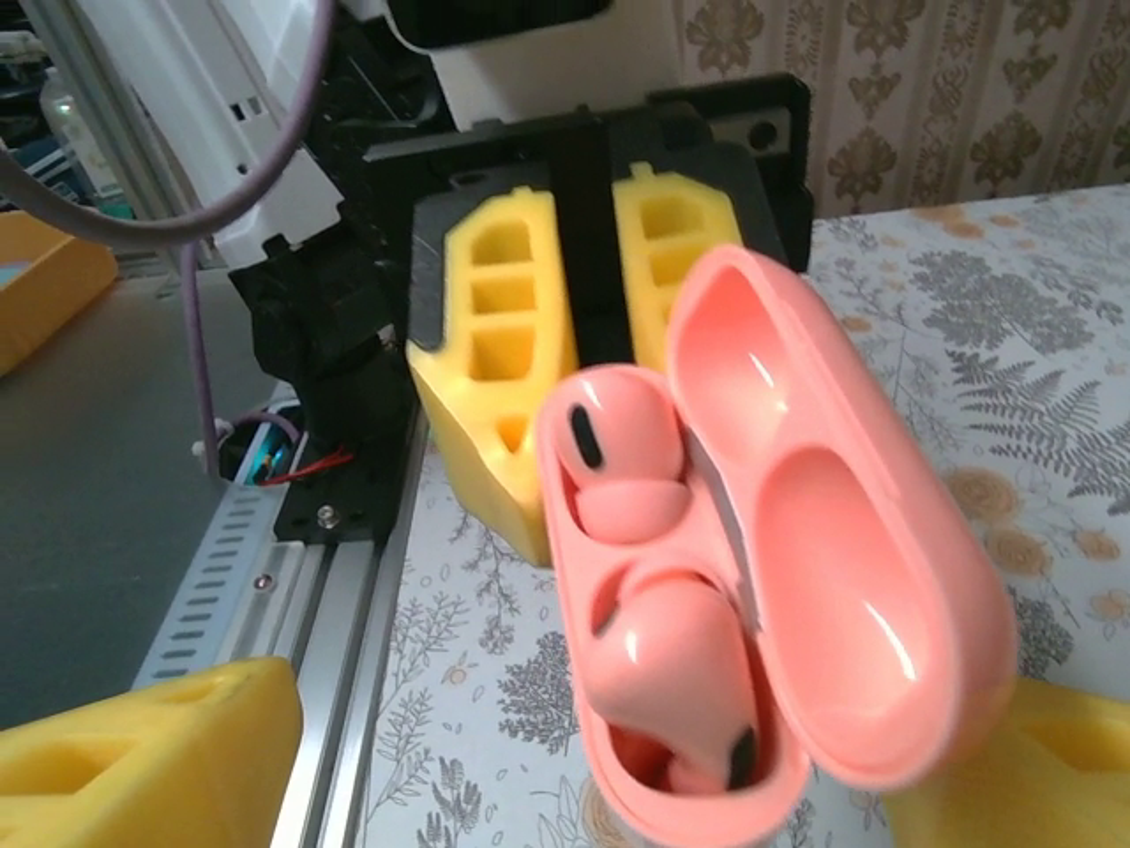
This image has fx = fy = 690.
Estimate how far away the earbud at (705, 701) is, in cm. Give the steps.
Physical span ≈ 1.8 cm
Edges: (616, 609), (757, 755)
Span in the image = √((757 - 616)² + (755 - 609)²) = 203 px
Depth = focal length · physical span / span in the image = 690 · 1.8 / 203 = 6.1 cm
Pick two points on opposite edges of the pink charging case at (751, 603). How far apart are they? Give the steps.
Physical span ≈ 5.0 cm
Edges: (606, 366), (864, 788)
Span in the image = √((864 - 606)² + (788 - 366)²) = 495 px
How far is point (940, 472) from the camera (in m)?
0.393
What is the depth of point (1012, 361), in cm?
46.0
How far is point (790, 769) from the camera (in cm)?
6.2
